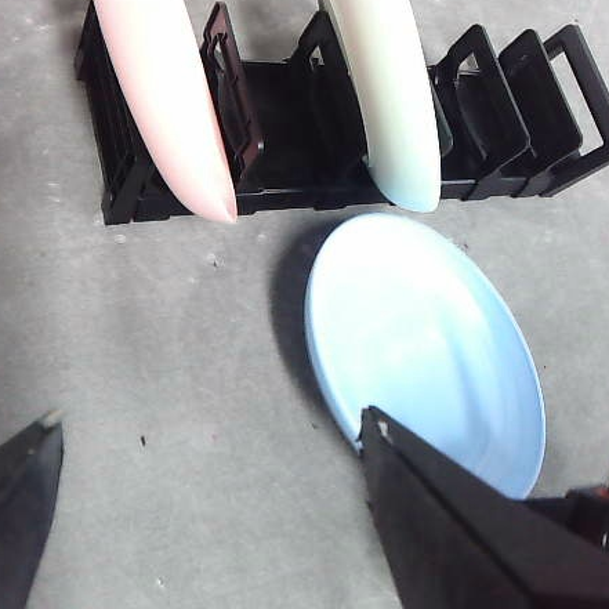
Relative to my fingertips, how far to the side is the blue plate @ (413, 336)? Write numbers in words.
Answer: Right by one hundred forty-two millimetres.
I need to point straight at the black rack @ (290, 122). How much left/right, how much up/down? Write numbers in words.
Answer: Right by fifty-six millimetres, then up by seventeen millimetres.
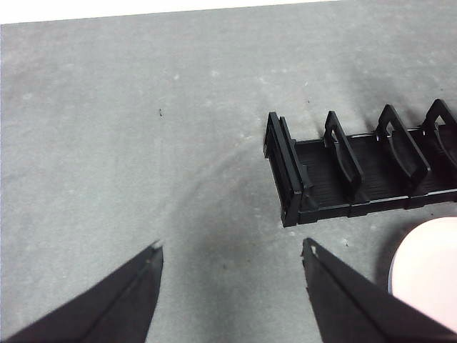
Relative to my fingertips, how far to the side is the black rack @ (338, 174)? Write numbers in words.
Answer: Right by one hundred thirty-seven millimetres.
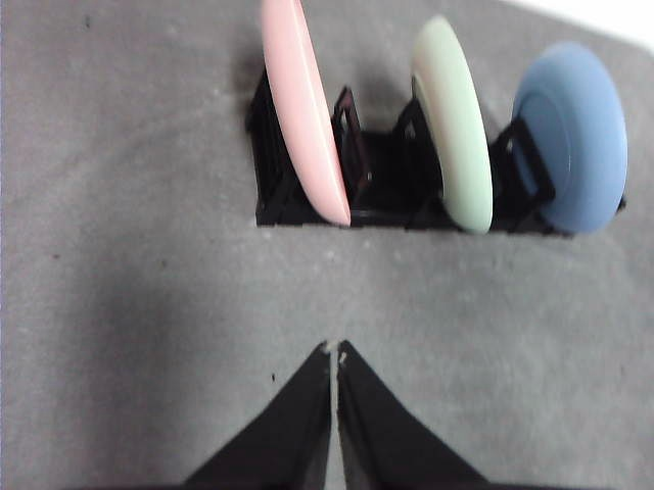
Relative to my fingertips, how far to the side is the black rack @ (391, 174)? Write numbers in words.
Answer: Right by sixty millimetres.
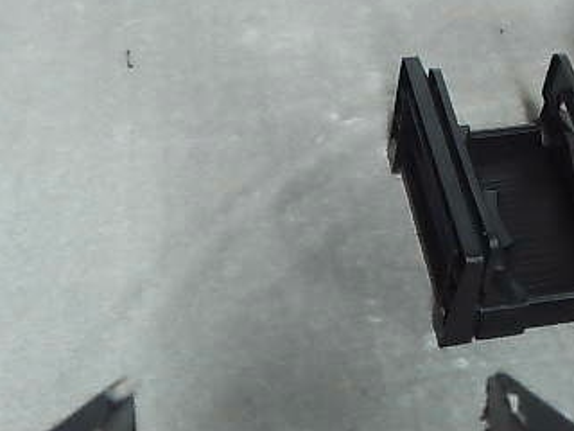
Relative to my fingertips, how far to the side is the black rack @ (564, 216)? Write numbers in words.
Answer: Right by one hundred thirty-two millimetres.
